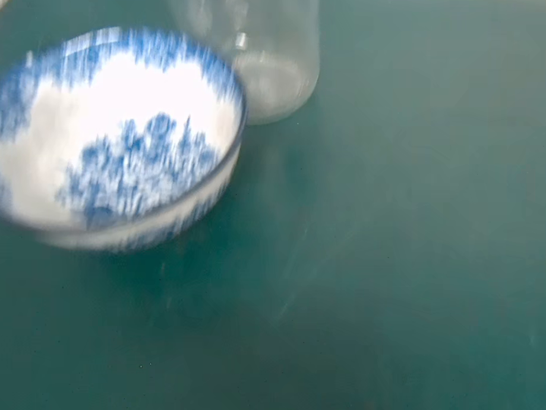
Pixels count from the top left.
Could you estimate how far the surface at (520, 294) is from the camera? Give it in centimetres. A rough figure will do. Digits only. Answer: 18
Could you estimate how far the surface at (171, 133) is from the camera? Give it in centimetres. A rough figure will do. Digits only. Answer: 22
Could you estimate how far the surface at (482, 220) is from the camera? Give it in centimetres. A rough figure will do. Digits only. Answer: 21
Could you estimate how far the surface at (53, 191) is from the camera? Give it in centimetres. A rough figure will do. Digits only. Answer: 21
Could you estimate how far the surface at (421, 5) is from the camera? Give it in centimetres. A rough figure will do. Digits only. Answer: 34
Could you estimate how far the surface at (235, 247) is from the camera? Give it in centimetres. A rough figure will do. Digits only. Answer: 22
